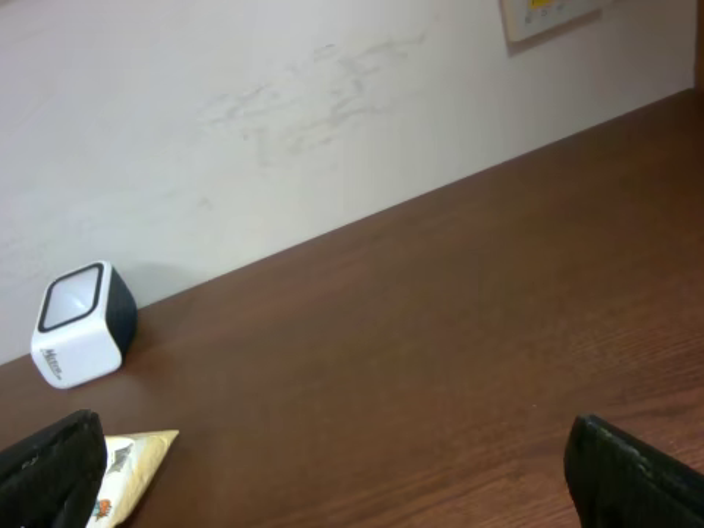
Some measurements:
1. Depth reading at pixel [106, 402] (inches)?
18.3 inches
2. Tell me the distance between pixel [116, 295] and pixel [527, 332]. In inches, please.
17.5 inches
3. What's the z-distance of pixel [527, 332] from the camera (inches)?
14.1 inches
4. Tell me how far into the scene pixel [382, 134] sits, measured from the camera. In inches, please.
23.8 inches
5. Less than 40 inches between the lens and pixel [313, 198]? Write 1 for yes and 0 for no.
1
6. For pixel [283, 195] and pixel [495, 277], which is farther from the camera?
Pixel [283, 195]
